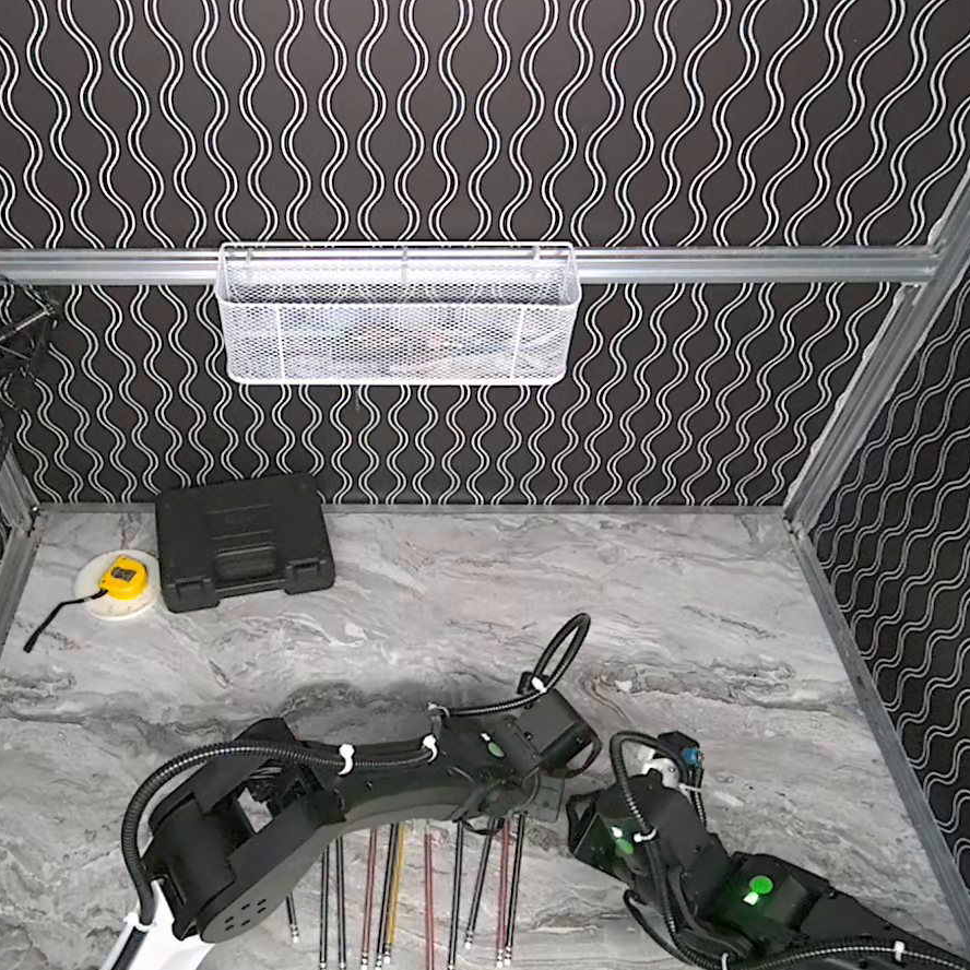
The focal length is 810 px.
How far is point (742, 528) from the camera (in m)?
1.214
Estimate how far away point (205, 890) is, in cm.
52.0
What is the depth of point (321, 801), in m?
0.525
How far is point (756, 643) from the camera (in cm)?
108.5
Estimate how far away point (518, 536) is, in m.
1.200
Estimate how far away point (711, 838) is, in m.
0.636
